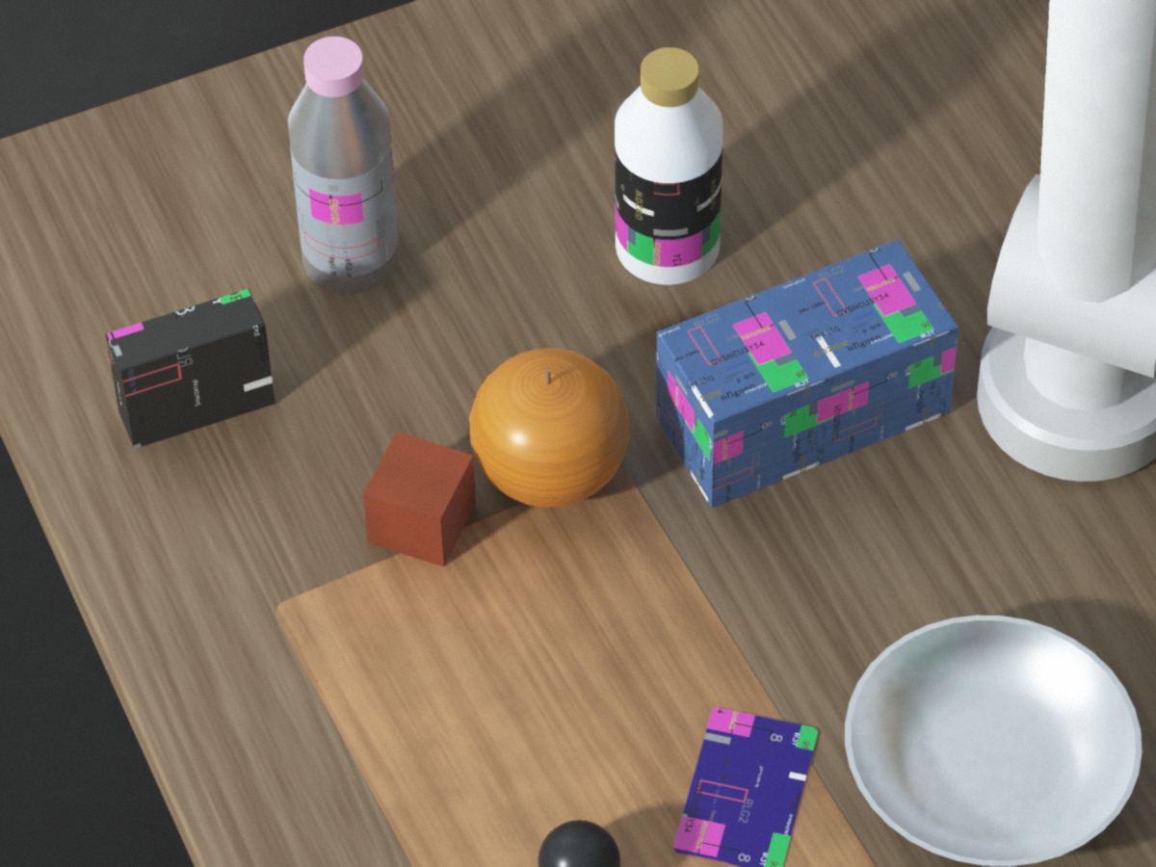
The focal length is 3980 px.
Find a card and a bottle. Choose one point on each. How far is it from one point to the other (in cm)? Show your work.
Card: at (746, 790), depth ≈ 195.5 cm
Bottle: at (343, 172), depth ≈ 206.7 cm
Difference across the image ≈ 37.2 cm
Depth difference = 206.7 − 195.5 = 11.2 cm
Total distance = √(difference across the image² + depth difference²) = √(37.2² + 11.2²) = 38.8 cm
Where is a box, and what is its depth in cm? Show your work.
Location: (191, 368)
Edges: (115, 392), (267, 344)
Size in the image = √((267 − 115)² + (392 − 344)²) = 159 px
Real size ≈ 8.2 cm
Depth = focal length × real size / size in the image = 3980 × 8.2 / 159 = 205.3 cm
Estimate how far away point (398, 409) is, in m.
2.100
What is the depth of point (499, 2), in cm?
227.4
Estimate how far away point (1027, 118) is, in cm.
221.7
